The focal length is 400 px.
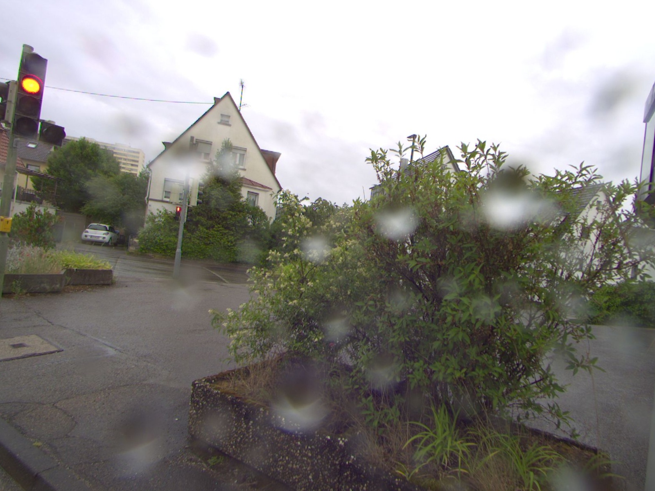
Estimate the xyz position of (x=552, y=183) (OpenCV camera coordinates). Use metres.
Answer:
(1.38, -0.36, 2.40)

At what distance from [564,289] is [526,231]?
0.66 metres

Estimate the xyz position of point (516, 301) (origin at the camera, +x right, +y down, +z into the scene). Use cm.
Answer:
(108, 31, 224)

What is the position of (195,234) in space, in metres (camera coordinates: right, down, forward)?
(-7.81, -0.60, 24.67)

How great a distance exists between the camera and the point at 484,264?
2.02m

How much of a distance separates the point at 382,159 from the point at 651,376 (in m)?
5.77

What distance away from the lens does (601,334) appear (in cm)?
199

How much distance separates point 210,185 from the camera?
81.8 feet

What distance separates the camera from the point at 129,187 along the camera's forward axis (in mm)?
30926

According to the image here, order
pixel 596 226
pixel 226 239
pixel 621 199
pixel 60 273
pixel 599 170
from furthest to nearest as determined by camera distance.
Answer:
pixel 226 239
pixel 60 273
pixel 599 170
pixel 596 226
pixel 621 199

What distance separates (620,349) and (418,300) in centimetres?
711

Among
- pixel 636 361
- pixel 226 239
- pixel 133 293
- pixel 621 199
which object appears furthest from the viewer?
pixel 226 239

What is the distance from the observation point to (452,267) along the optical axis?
7.08 ft

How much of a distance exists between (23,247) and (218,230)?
1656cm

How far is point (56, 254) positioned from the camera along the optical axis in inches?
319

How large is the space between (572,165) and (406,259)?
1252 mm

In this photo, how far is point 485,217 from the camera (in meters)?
2.35

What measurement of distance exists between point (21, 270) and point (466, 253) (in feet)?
25.3

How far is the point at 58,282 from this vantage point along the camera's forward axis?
24.2 ft

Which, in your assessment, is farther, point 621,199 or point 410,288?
point 410,288

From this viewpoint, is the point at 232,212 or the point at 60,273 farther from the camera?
the point at 232,212

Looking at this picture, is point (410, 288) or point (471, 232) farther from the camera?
point (410, 288)

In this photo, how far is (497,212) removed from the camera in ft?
6.41
